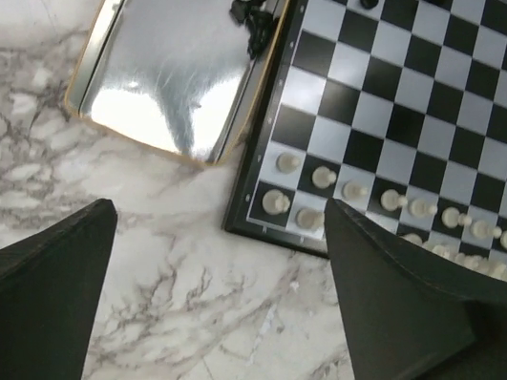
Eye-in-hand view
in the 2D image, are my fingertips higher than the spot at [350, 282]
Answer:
yes
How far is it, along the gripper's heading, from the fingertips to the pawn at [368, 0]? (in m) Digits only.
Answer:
0.238
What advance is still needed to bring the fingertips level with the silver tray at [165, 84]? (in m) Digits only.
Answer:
0.173
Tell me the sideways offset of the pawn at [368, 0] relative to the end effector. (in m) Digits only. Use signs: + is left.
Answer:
-0.117
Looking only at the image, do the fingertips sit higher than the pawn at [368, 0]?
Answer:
no
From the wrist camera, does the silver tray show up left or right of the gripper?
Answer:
left
